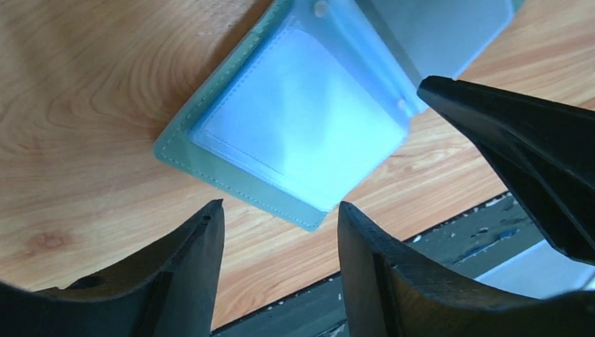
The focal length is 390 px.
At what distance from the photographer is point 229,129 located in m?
0.144

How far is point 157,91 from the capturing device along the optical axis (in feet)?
0.430

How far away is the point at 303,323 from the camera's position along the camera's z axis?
0.280 m

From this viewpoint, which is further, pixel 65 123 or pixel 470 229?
pixel 470 229

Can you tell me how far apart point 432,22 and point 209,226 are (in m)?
0.124

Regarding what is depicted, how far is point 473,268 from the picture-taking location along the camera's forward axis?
373 millimetres

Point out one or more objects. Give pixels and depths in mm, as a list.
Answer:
- holder (317,109): 157 mm

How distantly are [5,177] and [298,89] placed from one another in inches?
4.16

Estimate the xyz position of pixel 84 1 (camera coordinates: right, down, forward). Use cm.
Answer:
(-6.1, -4.7, 10.5)

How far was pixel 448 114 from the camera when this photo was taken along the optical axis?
0.464 ft

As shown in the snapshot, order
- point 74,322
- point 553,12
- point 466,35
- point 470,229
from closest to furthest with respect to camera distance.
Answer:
point 74,322, point 466,35, point 553,12, point 470,229

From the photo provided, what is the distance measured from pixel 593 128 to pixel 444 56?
0.090 metres

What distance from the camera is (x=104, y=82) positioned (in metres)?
0.121

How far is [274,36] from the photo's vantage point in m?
0.129

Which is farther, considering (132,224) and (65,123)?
(132,224)

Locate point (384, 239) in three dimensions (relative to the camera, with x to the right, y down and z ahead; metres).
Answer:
(0.023, 0.019, 0.105)

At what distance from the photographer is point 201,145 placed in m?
0.143

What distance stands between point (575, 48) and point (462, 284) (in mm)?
237
